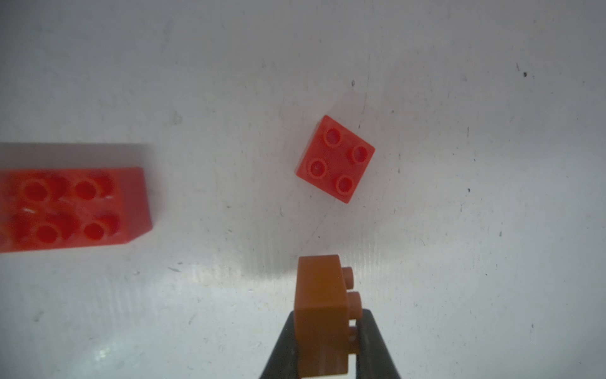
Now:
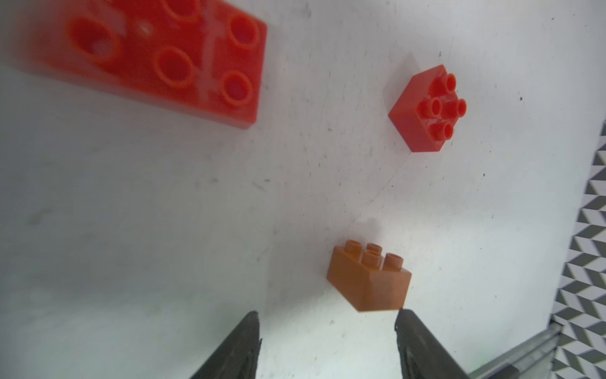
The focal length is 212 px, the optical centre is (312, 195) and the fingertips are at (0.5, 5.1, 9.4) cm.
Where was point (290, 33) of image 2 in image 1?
[166, 143]
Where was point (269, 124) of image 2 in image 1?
[168, 220]
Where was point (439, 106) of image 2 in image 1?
[323, 166]
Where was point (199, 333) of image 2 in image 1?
out of view
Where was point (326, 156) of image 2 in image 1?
[231, 230]
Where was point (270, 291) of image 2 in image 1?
[207, 346]
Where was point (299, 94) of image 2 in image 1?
[189, 188]
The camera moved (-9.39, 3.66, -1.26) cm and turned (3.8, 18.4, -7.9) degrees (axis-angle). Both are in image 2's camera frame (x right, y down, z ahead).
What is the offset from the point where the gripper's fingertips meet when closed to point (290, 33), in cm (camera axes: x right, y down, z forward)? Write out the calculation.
Same point in image 1: (166, 143)
Lens distortion: small
Corrected for the turn = (166, 143) rotated by (-3.8, -18.4, 7.9) degrees = (49, 111)
Shift in x = 49 − 290 = -241 px
Pixels from centre = 49 − 312 = -263 px
Depth = (focal length × move right − pixels from centre × move ahead) ÷ shift = (212 × (-9.39) − (-263) × (-1.26)) ÷ (-241) = (-1990.68 − 331.38) ÷ (-241) = -2322.06 ÷ (-241) = 9.6 cm
Right of the camera ≈ -1.0 cm
Down from the camera ≈ -6.9 cm
From the fingertips = (right, down, depth) − fingertips = (-1.0, -6.9, 9.6) − (0.5, 5.1, 9.4) = (-1.5, -12.0, 0.2) cm
Is that point where the fingertips would close? no
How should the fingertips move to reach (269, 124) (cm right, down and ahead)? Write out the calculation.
Same point in image 1: (168, 220)
Lens distortion: small
Corrected for the turn = (168, 220) rotated by (-3.8, -18.4, 7.9) degrees = (28, 213)
Shift in x = 28 − 269 = -241 px
Pixels from centre = 28 − 312 = -284 px
Depth = (focal length × move right − pixels from centre × move ahead) ÷ shift = (212 × (-9.39) − (-284) × (-1.26)) ÷ (-241) = (-1990.68 − 357.84) ÷ (-241) = -2348.52 ÷ (-241) = 9.7 cm
Right of the camera ≈ -2.0 cm
Down from the camera ≈ -3.0 cm
From the fingertips = (right, down, depth) − fingertips = (-2.0, -3.0, 9.7) − (0.5, 5.1, 9.4) = (-2.5, -8.1, 0.3) cm
Is that point where the fingertips would close? no
